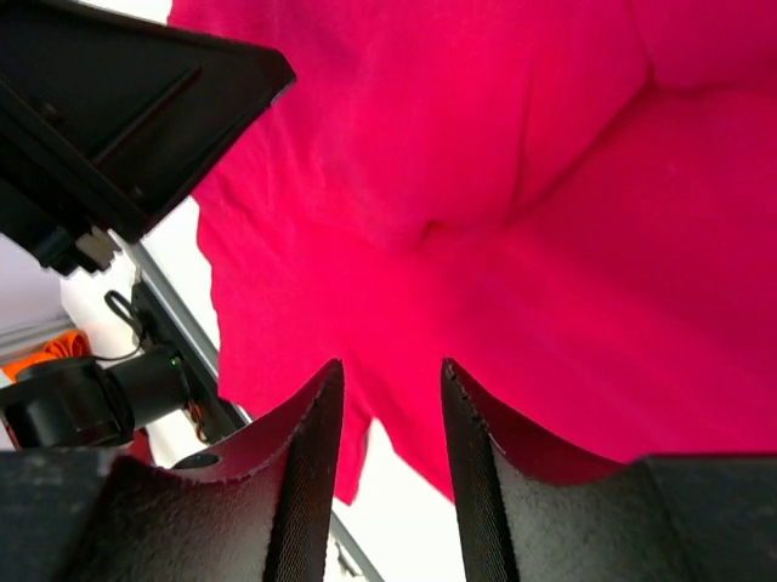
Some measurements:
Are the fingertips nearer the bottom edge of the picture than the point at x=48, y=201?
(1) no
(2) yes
2

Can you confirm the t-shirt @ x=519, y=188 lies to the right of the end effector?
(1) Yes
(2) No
1

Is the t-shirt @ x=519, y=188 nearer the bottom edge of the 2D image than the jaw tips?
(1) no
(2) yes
1

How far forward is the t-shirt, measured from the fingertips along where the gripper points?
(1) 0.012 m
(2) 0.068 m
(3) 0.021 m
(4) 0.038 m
2

